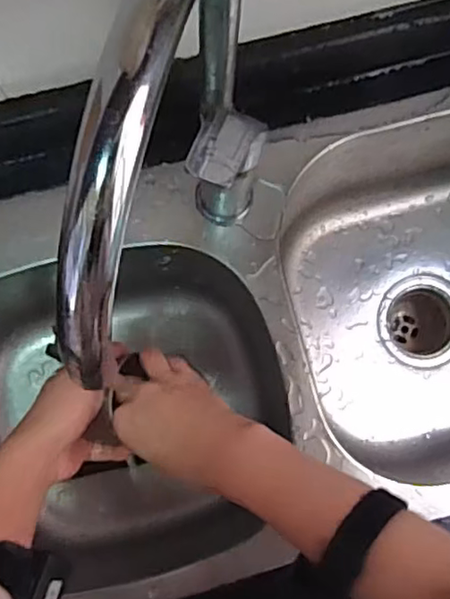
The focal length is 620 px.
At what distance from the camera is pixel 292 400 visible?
1.762 feet

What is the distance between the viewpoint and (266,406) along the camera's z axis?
2.205 ft

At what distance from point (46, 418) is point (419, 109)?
1.369 ft

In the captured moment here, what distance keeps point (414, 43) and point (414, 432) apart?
401mm

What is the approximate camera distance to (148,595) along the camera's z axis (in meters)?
0.50

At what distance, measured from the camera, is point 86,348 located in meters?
0.28

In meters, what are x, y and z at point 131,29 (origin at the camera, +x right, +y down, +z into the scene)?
(-0.033, -0.093, 0.245)

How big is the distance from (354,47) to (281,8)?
19.9cm

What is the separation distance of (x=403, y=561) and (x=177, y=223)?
0.36 m

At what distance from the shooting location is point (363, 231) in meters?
0.74

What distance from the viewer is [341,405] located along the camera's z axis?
70.9 centimetres

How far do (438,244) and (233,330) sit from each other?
275 millimetres

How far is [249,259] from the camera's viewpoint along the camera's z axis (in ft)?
1.84

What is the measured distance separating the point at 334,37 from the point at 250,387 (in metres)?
0.34

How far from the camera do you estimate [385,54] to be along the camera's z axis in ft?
1.94

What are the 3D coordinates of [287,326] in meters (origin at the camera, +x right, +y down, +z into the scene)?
(0.056, 0.028, 0.548)

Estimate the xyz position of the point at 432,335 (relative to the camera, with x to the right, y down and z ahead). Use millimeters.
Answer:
(267, 50, 783)

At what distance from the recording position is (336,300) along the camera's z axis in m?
0.74
